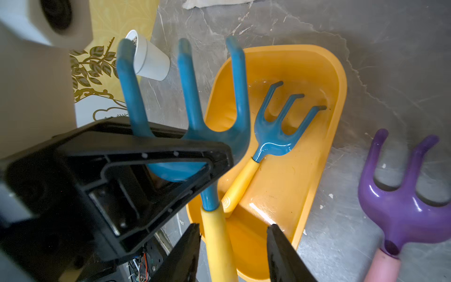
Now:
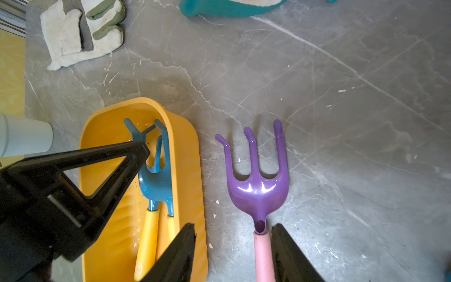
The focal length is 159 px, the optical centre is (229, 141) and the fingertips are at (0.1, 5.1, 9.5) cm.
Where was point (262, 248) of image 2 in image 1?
[388, 271]
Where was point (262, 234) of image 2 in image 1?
[394, 258]
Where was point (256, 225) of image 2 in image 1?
[386, 243]
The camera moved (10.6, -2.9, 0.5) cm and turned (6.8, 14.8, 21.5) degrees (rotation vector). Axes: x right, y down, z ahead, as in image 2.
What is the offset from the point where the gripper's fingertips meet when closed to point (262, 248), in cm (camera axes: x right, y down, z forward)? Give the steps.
Match in image 1: (388, 271)
Lens distortion: small
With the camera's turn undone = (388, 271) rotated by (-6.8, -14.8, -21.5) degrees = (361, 218)
Disparity in x = 361 - 262 = 99 px
Pixels from centre = 361 - 229 = 132 px
Depth = (focal length · move right - pixels from centre · move ahead) / disparity = (159 · 10.6 - 132 · 0.5) / 99 = (1685.4 - 66) / 99 = 1619.4 / 99 = 16.4 cm
Right of the camera ≈ 3.4 cm
Down from the camera ≈ 10.3 cm
Offset = (right, down, depth) - fingertips = (3.4, 10.3, 16.4) - (0.1, 5.1, 9.5) = (3.3, 5.2, 6.9) cm
Would closing now pinch that exact spot? no
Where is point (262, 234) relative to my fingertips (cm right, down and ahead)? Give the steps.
Match in image 1: (394, 258)
Lens distortion: small
With the camera's turn undone = (394, 258) rotated by (-6.8, -14.8, -21.5) degrees = (360, 205)
Disparity in x = 360 - 262 = 98 px
Pixels from centre = 360 - 229 = 131 px
Depth = (focal length · move right - pixels from centre · move ahead) / disparity = (159 · 10.6 - 131 · 0.5) / 98 = (1685.4 - 65.5) / 98 = 1619.9 / 98 = 16.5 cm
Right of the camera ≈ 3.4 cm
Down from the camera ≈ 9.0 cm
Offset = (right, down, depth) - fingertips = (3.4, 9.0, 16.5) - (0.1, 5.1, 9.5) = (3.3, 3.9, 7.0) cm
Would closing now pinch that exact spot? no
